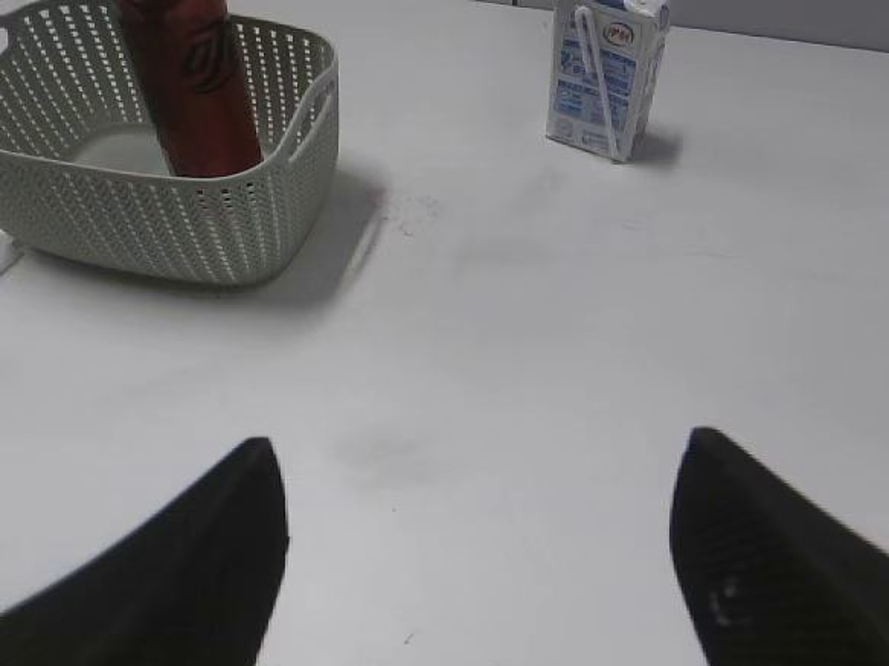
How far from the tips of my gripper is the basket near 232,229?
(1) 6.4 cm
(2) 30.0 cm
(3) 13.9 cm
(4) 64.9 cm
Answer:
(2)
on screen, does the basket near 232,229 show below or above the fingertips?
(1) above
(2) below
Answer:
(1)
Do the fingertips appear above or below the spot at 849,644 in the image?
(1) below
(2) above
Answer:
(2)
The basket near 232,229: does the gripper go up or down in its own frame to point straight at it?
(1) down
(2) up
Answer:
(1)
